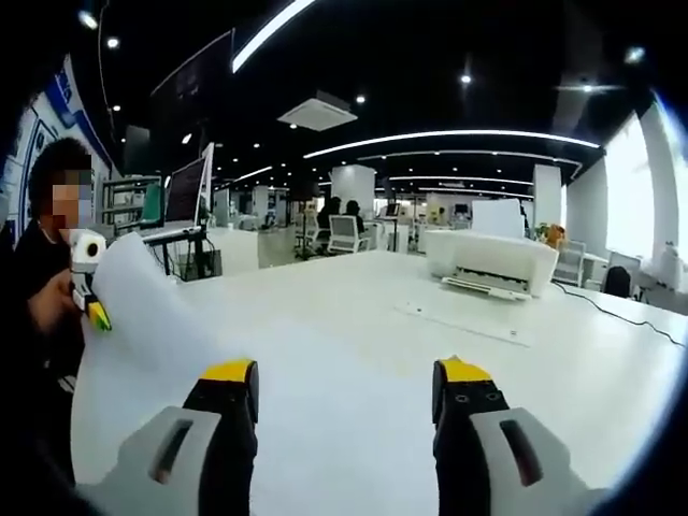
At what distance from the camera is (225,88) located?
2.151m

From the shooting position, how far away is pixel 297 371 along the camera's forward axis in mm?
249

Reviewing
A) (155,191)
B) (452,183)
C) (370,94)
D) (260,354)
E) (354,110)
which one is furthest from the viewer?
(452,183)

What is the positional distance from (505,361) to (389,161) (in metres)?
5.408

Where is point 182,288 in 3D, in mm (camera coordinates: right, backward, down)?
(-424, -479, 72)

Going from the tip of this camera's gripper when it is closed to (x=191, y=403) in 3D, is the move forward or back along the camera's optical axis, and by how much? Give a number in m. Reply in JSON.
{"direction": "back", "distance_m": 0.070}

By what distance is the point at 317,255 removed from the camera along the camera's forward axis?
424.9 centimetres

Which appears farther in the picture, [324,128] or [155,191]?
[324,128]

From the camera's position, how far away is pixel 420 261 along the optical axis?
892 mm

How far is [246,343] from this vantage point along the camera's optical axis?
0.975ft

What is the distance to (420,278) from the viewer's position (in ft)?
2.133

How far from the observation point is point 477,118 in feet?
9.109

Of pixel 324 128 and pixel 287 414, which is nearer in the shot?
pixel 287 414

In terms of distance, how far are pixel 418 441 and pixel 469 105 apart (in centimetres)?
391.0

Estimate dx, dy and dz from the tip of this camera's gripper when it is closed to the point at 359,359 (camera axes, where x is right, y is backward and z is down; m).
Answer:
(0.008, -0.151, 0.074)

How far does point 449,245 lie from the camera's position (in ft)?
2.051

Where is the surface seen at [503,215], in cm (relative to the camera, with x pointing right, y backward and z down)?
(62.8, -72.3, -18.1)

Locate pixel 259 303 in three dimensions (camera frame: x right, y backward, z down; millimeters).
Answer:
(-177, -446, 89)

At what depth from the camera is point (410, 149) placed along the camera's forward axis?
459.6 cm

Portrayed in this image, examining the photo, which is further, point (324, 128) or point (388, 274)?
point (324, 128)

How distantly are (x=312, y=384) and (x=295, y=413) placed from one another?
4.9cm

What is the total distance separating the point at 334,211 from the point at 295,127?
6.414 ft

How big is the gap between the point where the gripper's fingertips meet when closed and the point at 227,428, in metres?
0.090

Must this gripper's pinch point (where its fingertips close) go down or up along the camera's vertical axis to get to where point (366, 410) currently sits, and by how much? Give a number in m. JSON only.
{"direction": "down", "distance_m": 0.093}

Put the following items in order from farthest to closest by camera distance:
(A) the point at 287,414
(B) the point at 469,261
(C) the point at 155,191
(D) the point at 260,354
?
(C) the point at 155,191
(B) the point at 469,261
(D) the point at 260,354
(A) the point at 287,414

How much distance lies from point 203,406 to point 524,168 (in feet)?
21.631

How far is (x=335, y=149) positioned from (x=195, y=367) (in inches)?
208.61
